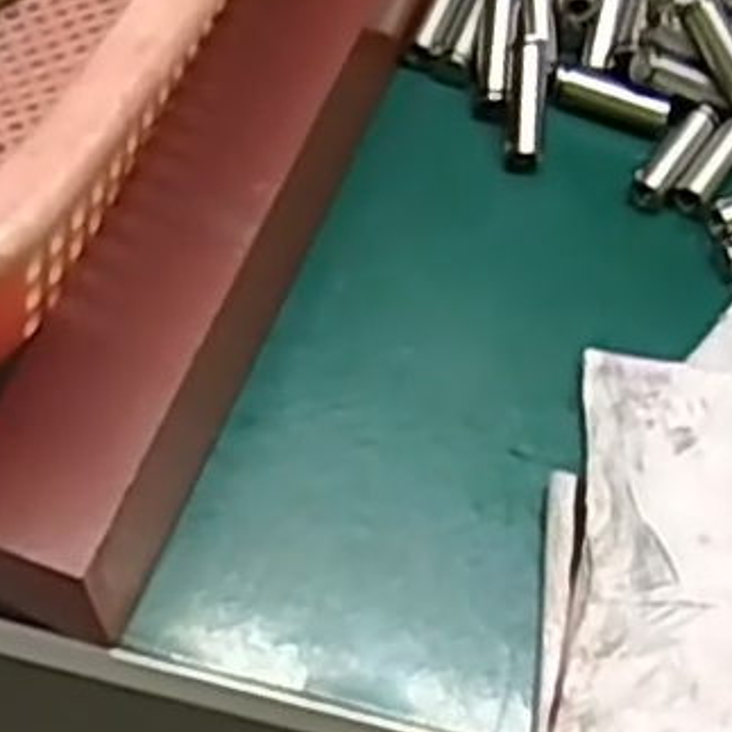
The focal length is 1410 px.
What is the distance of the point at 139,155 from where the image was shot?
0.247 metres

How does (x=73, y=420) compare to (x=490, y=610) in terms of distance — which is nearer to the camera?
(x=73, y=420)

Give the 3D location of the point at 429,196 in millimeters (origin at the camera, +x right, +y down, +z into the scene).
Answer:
(13, -35, 292)

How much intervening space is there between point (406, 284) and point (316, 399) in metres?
0.033

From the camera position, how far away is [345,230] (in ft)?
0.938

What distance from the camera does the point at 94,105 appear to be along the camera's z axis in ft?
0.628

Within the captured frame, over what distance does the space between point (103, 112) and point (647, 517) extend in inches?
4.81

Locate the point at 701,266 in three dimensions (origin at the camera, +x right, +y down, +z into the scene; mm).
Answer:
(67, -20, 283)

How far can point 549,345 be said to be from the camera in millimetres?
275

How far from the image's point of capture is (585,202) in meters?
0.293

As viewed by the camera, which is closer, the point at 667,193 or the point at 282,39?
the point at 282,39

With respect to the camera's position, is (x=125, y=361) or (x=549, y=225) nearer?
(x=125, y=361)

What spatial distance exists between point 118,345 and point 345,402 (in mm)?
52

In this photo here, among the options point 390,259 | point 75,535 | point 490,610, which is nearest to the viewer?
point 75,535

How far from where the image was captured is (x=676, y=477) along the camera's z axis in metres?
0.258

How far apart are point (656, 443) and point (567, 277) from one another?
0.138 feet

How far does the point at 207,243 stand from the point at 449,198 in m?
0.071

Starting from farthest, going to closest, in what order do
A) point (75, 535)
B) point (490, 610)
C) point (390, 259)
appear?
point (390, 259) > point (490, 610) > point (75, 535)

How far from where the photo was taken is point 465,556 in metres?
0.254

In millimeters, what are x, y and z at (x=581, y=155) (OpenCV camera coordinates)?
(45, -44, 296)

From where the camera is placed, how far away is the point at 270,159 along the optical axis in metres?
0.246

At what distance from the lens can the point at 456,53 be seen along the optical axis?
0.300 metres

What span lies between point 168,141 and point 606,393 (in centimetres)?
9.2
